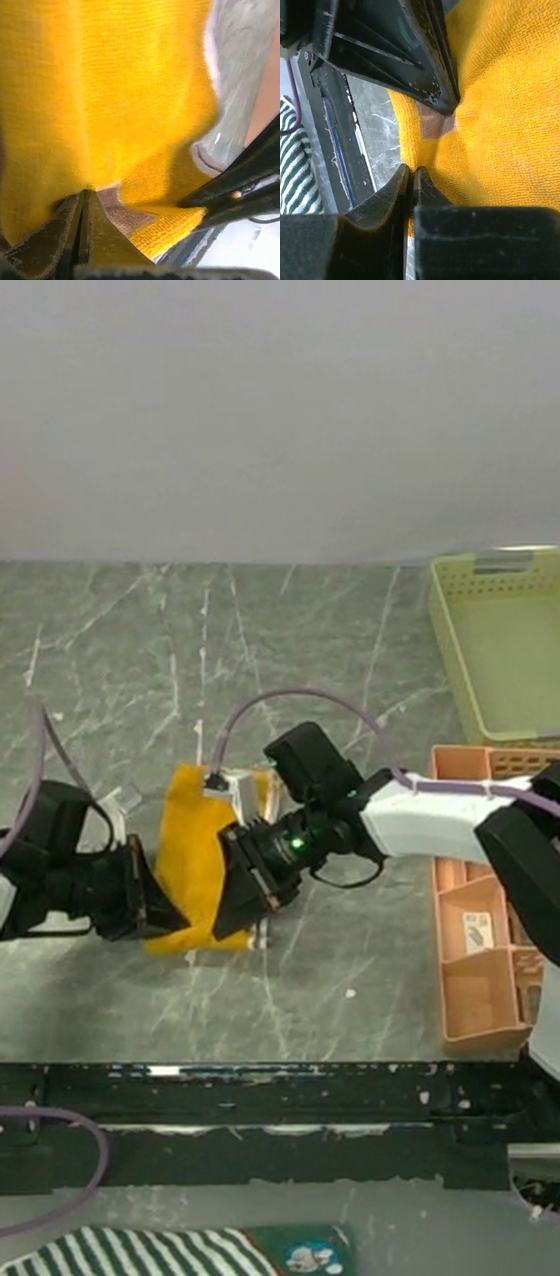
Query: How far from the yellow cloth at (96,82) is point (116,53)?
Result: 13 millimetres.
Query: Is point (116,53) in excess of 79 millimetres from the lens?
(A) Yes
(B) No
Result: A
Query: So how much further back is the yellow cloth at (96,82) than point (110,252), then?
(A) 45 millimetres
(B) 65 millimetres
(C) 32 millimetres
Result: A
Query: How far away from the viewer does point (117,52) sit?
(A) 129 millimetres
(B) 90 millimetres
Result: A
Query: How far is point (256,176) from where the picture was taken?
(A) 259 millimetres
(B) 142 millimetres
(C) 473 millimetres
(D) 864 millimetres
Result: B
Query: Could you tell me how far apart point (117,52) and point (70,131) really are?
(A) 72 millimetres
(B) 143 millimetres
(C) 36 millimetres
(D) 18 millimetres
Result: C
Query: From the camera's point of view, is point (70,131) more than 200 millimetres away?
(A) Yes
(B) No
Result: B
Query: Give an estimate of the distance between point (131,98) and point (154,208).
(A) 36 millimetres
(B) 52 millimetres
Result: B
